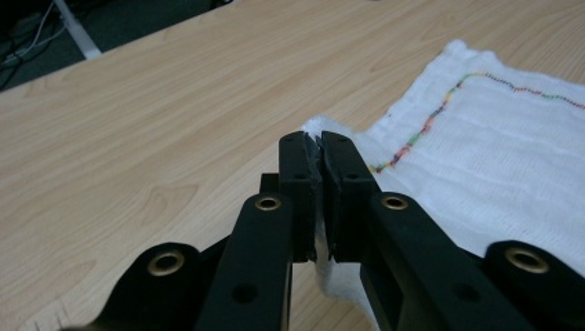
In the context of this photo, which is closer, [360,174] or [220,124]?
[360,174]

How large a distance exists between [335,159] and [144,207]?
5.26 inches

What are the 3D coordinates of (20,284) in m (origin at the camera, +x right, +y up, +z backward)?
(-0.135, -0.060, -0.148)

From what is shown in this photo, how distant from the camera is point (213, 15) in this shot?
0.310 m

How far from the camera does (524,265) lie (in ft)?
0.191

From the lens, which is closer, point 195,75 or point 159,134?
point 159,134

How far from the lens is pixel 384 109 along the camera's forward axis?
22.8cm

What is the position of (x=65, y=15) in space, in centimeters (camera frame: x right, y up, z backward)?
(-104.8, 69.3, -137.6)

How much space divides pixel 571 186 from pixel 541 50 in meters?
0.165

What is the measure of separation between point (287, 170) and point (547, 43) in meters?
0.341

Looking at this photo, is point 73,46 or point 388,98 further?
point 73,46

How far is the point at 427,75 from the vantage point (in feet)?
0.833

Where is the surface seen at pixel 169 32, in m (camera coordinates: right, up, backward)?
(-0.119, 0.129, -0.289)

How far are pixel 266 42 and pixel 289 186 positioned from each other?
0.769 feet

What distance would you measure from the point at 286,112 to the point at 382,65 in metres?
0.104

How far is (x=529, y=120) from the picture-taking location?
222 millimetres

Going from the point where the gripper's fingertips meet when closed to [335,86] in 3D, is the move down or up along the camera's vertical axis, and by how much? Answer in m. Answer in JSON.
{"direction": "up", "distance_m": 0.071}

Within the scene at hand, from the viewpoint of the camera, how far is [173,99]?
23.1 centimetres

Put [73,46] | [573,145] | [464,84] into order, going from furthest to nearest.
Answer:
1. [73,46]
2. [464,84]
3. [573,145]

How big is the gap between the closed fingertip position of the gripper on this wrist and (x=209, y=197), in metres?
0.091

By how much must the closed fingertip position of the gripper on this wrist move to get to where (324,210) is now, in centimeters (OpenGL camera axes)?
(0.0, -0.8, 1.9)

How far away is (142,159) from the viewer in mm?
197

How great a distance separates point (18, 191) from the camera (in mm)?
181

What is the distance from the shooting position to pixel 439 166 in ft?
0.642

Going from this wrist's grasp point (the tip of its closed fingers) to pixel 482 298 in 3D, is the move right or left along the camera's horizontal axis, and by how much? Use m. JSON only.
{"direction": "right", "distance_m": 0.020}

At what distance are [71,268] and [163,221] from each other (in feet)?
0.161

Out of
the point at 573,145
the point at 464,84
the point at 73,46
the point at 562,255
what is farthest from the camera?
the point at 73,46
